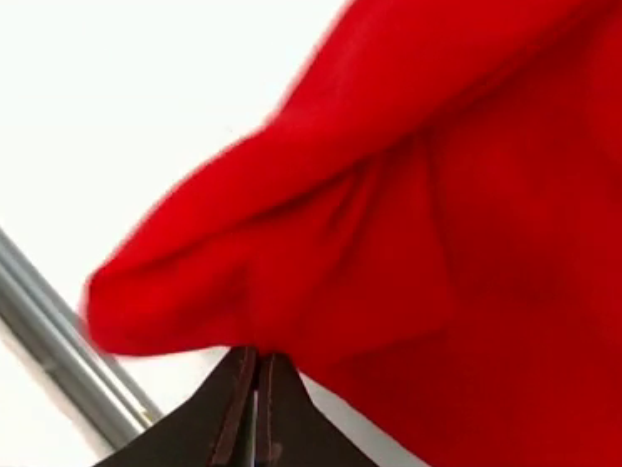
How far away does the red t-shirt near [504, 220] sit from the point where this was shot (centimetres)?
Answer:
16.8 cm
camera to the spot at pixel [59, 128] longer than camera to the spot at pixel [499, 201]? True or false?
Answer:
True
Give me the depth of the spot at pixel [238, 238]. Use centimetres.
Answer:
15.3 cm
Find the depth of the spot at pixel [437, 56]. Use centimetres.
Answer:
14.9 cm
